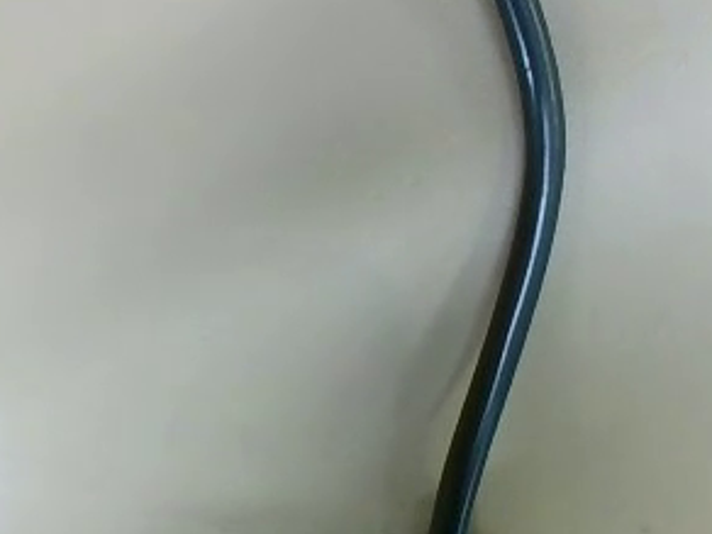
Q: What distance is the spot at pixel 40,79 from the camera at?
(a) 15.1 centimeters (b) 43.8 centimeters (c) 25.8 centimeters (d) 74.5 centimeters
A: (a) 15.1 centimeters
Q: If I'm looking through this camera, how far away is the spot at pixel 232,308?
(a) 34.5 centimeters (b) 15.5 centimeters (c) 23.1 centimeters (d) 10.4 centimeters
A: (b) 15.5 centimeters
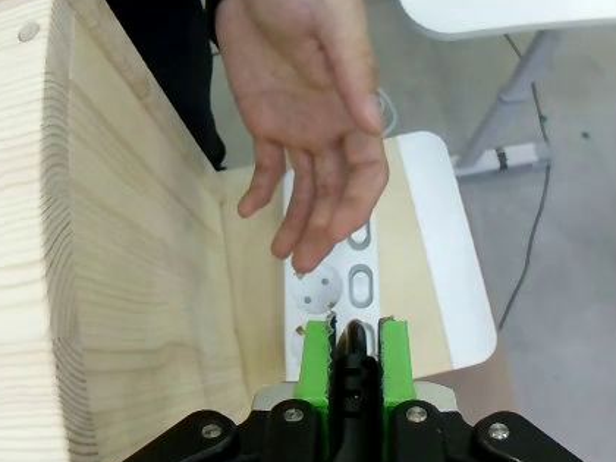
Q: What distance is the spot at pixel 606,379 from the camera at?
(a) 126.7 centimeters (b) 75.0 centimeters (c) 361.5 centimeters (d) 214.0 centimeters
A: (a) 126.7 centimeters
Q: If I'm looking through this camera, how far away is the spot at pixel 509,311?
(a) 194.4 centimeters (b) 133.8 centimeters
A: (b) 133.8 centimeters
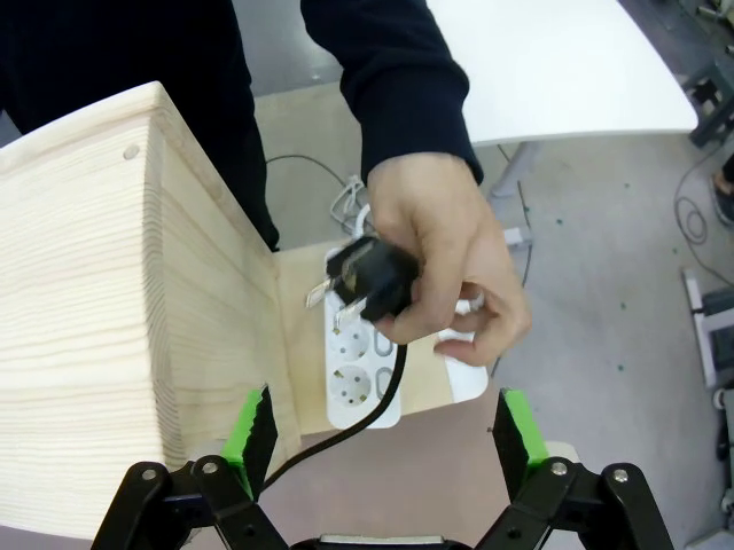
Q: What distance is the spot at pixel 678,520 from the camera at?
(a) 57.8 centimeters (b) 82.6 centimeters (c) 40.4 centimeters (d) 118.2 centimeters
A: (d) 118.2 centimeters
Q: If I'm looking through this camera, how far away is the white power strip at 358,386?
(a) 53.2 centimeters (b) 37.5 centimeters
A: (b) 37.5 centimeters
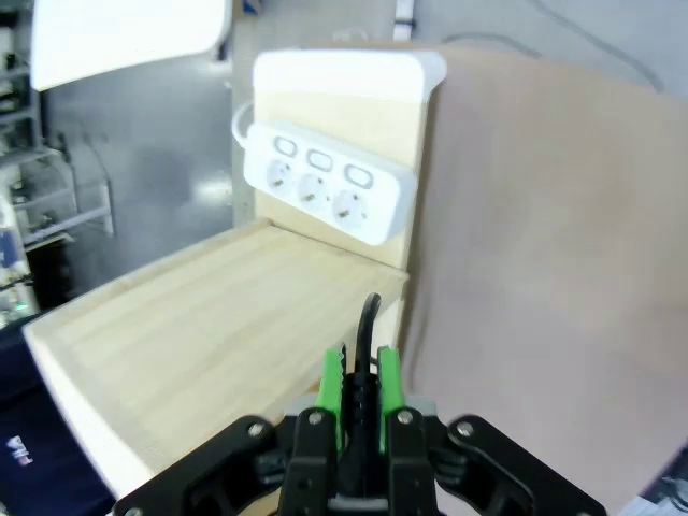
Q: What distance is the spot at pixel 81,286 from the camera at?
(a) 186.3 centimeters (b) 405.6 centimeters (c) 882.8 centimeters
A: (b) 405.6 centimeters
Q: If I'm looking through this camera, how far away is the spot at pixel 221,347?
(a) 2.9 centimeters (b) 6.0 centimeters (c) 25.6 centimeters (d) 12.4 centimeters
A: (c) 25.6 centimeters
